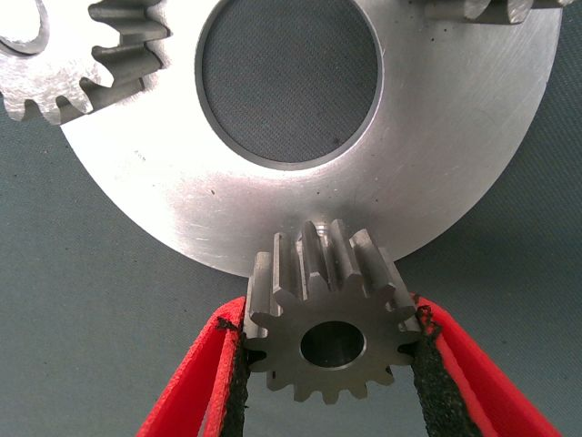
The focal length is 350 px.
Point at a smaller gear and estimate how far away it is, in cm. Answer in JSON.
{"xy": [330, 319], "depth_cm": 7.7}
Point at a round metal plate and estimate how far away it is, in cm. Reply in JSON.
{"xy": [461, 86], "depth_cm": 9.4}
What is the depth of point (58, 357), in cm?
15.9
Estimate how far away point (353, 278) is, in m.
0.073
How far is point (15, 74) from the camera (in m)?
0.071
